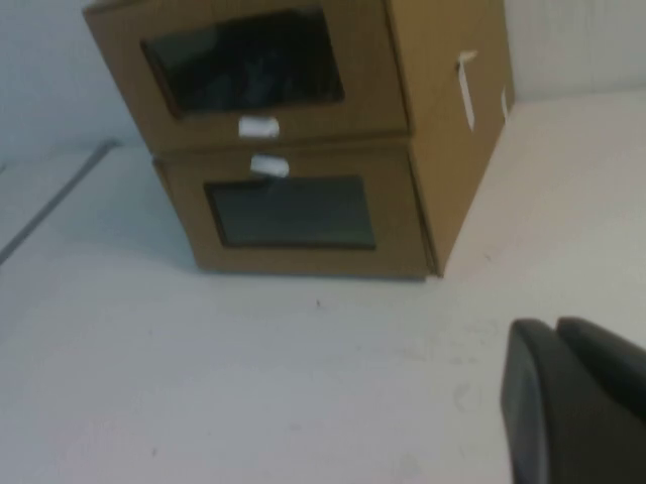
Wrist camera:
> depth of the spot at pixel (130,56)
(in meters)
That's 0.544 m.
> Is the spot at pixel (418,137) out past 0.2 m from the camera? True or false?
true
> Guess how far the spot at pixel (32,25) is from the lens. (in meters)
Roughly 0.980 m.
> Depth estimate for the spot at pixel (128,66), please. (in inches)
Roughly 21.7 in from the viewpoint.
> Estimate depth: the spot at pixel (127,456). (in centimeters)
Its depth is about 48.0 cm.
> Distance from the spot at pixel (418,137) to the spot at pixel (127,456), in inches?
roughly 13.4 in
